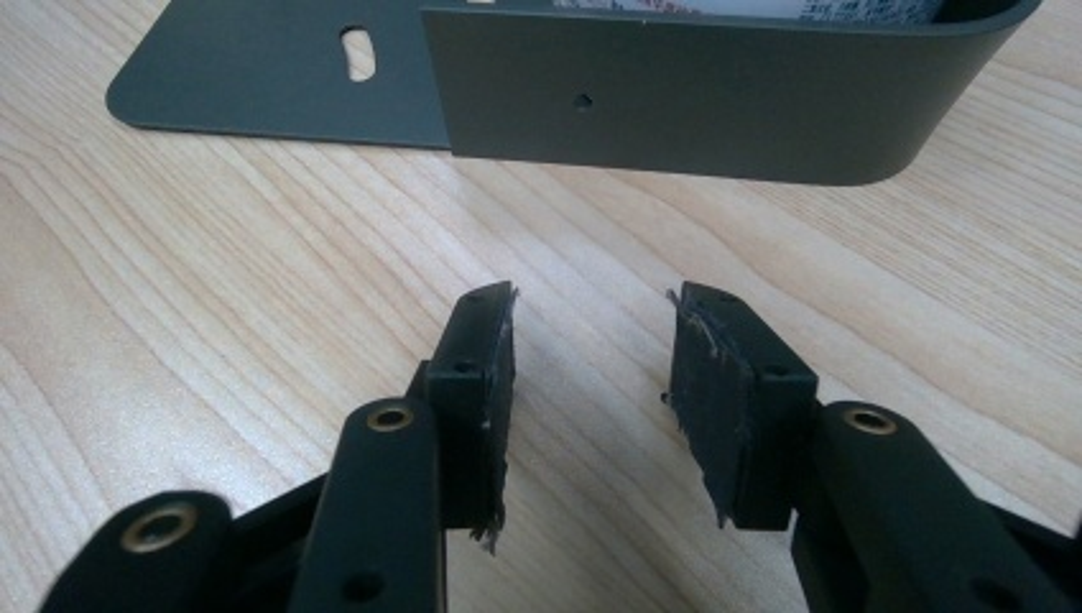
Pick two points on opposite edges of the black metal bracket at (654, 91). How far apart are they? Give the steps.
True size ≈ 21.3 cm
Endpoints: (108, 91), (960, 91)
Size in the image = 960 − 108 = 852 px
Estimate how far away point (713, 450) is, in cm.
7.9
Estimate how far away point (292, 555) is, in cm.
6.2
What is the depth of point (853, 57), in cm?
10.5
